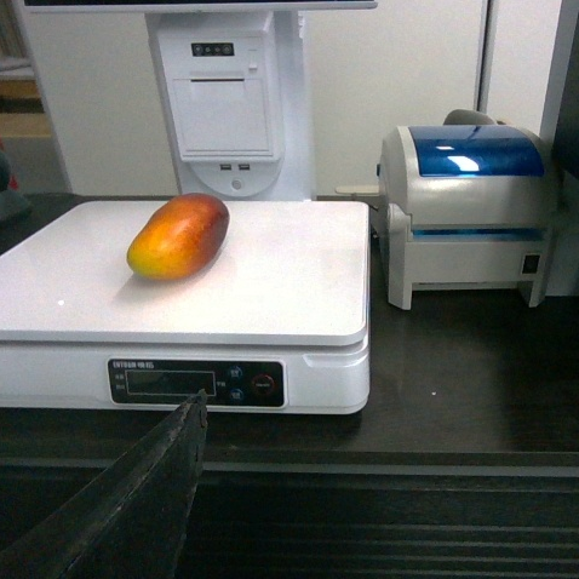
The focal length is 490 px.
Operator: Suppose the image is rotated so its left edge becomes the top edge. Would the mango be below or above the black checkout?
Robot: above
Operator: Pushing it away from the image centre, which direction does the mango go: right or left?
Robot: left
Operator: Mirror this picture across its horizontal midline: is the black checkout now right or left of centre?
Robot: right
